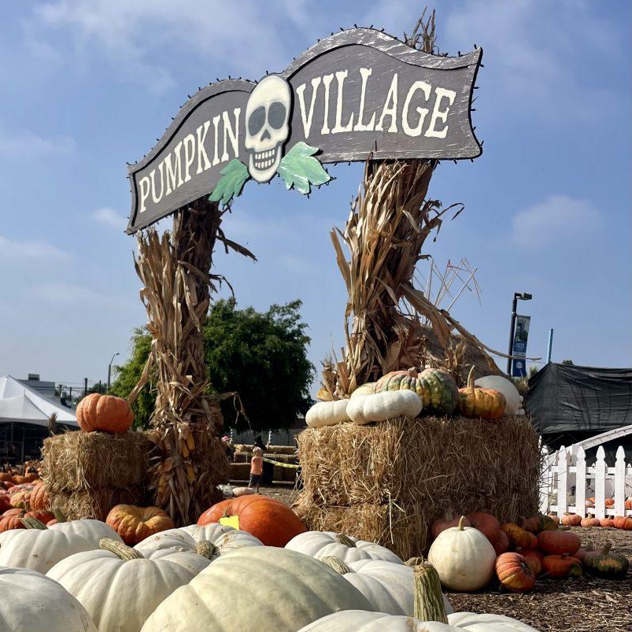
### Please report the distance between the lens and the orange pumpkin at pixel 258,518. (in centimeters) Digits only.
459.0

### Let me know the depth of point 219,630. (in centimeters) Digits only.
249.3

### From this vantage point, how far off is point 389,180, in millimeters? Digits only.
5526

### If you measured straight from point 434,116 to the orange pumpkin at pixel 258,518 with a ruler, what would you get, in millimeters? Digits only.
2145

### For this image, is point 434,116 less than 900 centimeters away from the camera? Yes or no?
yes

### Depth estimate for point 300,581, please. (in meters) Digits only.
2.571

